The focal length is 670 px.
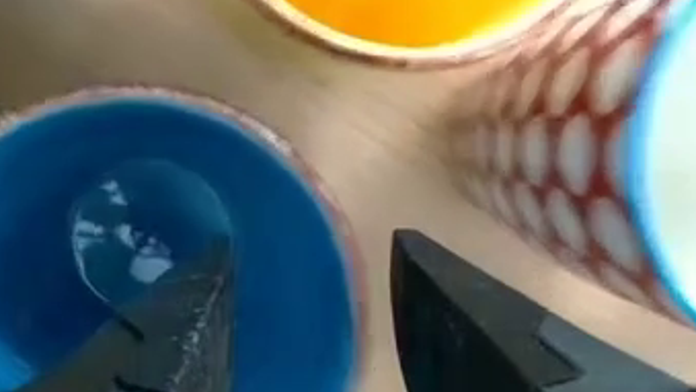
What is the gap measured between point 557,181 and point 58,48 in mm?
150

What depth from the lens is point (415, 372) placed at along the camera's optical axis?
96mm

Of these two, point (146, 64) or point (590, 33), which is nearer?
point (590, 33)

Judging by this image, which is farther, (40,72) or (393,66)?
(40,72)

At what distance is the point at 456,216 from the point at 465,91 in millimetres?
43

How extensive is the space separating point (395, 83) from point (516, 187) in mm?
66

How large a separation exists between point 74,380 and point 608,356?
0.171 feet

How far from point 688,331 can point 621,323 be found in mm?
28

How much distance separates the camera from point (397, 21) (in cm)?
20.4

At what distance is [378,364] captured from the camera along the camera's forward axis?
0.239 metres

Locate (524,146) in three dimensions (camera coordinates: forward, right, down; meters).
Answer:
(0.171, 0.043, -0.012)

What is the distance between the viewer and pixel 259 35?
21.5cm

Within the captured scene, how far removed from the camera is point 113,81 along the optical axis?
0.204m

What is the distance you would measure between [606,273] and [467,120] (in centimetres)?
7.5

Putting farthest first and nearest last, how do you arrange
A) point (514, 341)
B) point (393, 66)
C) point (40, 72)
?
point (40, 72), point (393, 66), point (514, 341)

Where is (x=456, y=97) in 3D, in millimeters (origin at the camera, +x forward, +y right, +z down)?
(235, 37, -34)

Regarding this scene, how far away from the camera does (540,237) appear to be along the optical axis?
0.591ft

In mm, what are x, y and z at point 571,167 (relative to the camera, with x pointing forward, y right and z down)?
(151, 47, -7)

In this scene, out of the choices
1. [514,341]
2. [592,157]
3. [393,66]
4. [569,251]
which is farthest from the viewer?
[569,251]

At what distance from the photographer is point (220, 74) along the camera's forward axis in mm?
213

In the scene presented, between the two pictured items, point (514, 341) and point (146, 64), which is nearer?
point (514, 341)

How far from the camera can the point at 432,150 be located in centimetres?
23.5

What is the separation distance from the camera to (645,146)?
0.133 metres
